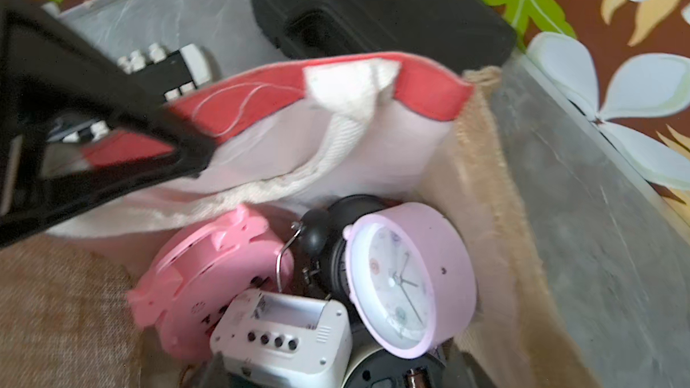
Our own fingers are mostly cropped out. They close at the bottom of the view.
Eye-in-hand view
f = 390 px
Measured sideways from the fingers, the position of the lilac alarm clock located at (x=409, y=278) is 2.0 inches to the right.
Along the gripper's pointing direction, the lilac alarm clock located at (x=409, y=278) lies ahead of the fingertips by 4.8 inches.
